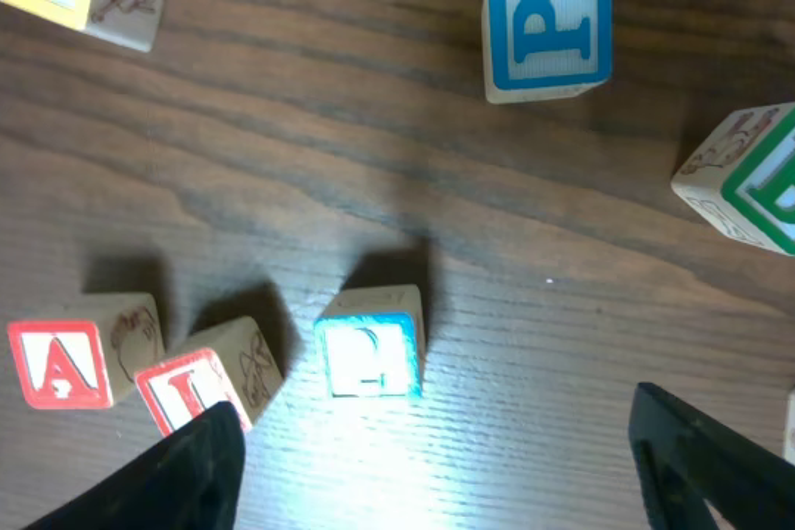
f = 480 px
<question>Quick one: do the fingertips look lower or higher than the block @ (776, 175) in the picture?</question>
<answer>lower</answer>
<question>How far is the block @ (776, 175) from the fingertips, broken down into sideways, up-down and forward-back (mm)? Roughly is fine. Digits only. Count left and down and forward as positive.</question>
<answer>[-90, -41, +49]</answer>
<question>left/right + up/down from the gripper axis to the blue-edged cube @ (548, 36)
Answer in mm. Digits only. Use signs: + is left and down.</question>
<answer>[-31, -73]</answer>
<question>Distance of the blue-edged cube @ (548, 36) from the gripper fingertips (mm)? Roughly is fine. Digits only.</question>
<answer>99</answer>
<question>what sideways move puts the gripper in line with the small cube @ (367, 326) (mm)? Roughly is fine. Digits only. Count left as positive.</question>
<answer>+16</answer>
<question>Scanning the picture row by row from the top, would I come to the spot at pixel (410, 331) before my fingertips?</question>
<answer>yes</answer>
